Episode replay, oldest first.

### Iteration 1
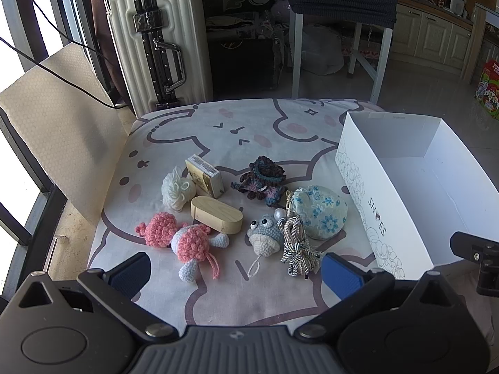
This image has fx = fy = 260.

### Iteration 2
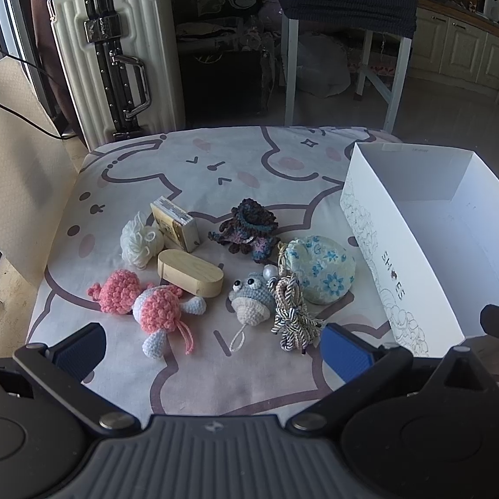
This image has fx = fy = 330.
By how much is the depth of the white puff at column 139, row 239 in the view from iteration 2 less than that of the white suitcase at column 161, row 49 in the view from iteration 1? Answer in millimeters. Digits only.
148
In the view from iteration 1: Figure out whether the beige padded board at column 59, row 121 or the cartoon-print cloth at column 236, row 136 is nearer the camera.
beige padded board
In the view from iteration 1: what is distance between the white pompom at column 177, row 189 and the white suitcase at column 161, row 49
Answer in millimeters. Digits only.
404
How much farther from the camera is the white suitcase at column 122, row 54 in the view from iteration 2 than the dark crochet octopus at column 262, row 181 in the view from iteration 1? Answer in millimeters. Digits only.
144
